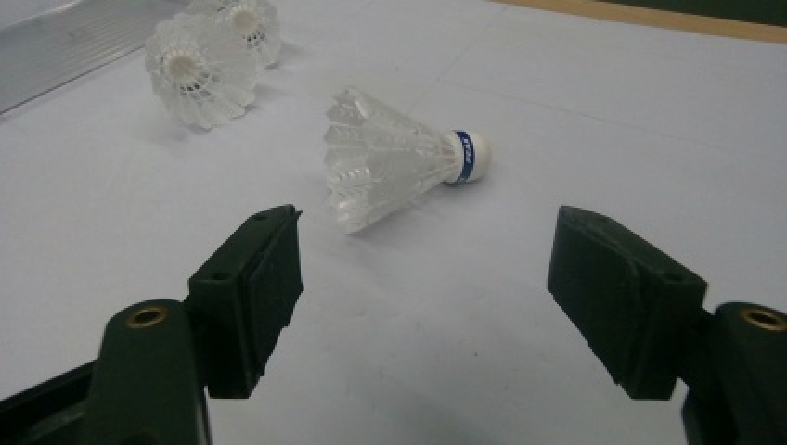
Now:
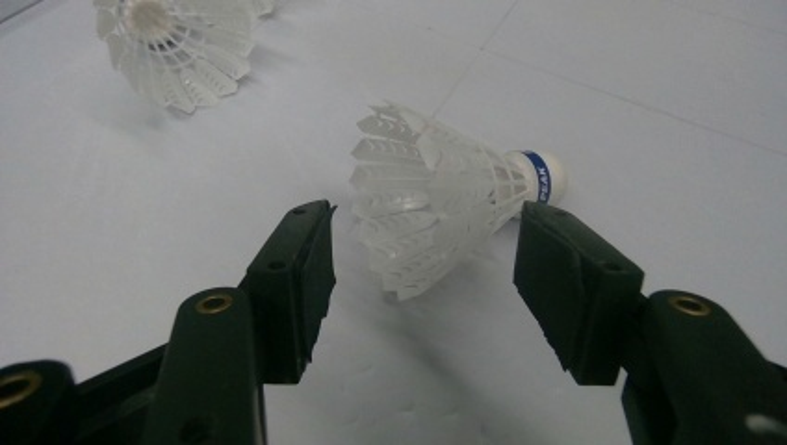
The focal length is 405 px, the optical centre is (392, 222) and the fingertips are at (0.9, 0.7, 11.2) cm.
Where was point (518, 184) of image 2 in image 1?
[448, 158]
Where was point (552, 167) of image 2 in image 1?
[476, 142]
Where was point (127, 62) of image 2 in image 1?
[163, 93]
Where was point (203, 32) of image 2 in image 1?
[221, 76]
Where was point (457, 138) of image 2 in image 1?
[399, 120]
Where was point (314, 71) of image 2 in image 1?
[305, 100]
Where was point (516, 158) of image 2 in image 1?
[449, 136]
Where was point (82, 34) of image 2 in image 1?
[131, 84]
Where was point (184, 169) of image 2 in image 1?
[199, 166]
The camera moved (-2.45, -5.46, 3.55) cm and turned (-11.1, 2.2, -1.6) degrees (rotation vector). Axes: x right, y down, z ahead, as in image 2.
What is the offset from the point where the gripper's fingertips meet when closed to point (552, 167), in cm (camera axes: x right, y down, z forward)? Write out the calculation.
Match in image 1: (476, 142)
Lens distortion: small
Without the rotation = (476, 142) rotated by (11.1, -2.2, 1.6) degrees = (468, 59)
Parallax in y = 59 − 167 = -108 px
Pixels from centre = 59 − 222 = -163 px
Depth = (focal length × move down − pixels from centre × move ahead) / parallax = (405 × (-5.46) − (-163) × 3.55) / (-108) = (-2211.3 − (-578.65)) / (-108) = -1632.65 / (-108) = 15.1 cm
Right of the camera = (x − centre x) × depth / focal length = (552 − 392) × 15.1 / 405 = 6.0 cm
Down from the camera = (y − centre y) × depth / focal length = (167 − 222) × 15.1 / 405 = -2.1 cm
From the fingertips = (right, down, depth) − fingertips = (6.0, -2.1, 15.1) − (0.9, 0.7, 11.2) = (5.1, -2.8, 3.9) cm
Between the fingers? no
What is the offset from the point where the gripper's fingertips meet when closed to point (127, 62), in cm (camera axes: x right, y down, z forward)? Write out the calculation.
Match in image 1: (163, 93)
Lens distortion: small
Without the rotation = (163, 93) rotated by (11.1, -2.2, 1.6) degrees = (125, -13)
Parallax in y = -13 − 62 = -75 px
Pixels from centre = -13 − 222 = -235 px
Depth = (focal length × move down − pixels from centre × move ahead) / parallax = (405 × (-5.46) − (-235) × 3.55) / (-75) = (-2211.3 − (-834.25)) / (-75) = -1377.05 / (-75) = 18.4 cm
Right of the camera ≈ -12.2 cm
Down from the camera ≈ -7.4 cm
From the fingertips = (right, down, depth) − fingertips = (-12.2, -7.4, 18.4) − (0.9, 0.7, 11.2) = (-13.1, -8.1, 7.2) cm
Between the fingers? no
